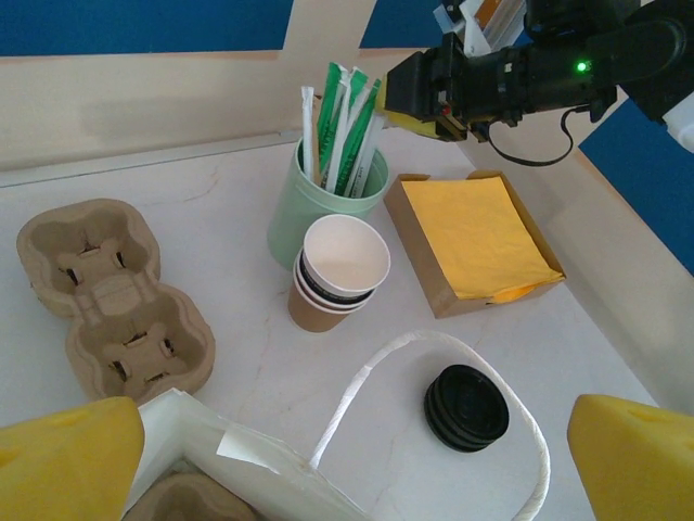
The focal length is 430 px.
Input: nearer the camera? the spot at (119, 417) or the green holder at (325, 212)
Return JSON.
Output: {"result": "spot at (119, 417)"}
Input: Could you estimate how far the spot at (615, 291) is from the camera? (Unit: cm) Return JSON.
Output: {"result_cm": 70.0}
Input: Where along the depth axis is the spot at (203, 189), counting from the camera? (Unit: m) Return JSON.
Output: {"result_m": 0.560}
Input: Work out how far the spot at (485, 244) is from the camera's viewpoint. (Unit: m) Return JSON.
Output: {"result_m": 0.625}
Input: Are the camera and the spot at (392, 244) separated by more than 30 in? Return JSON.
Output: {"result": false}
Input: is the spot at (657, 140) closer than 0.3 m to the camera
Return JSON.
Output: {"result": false}
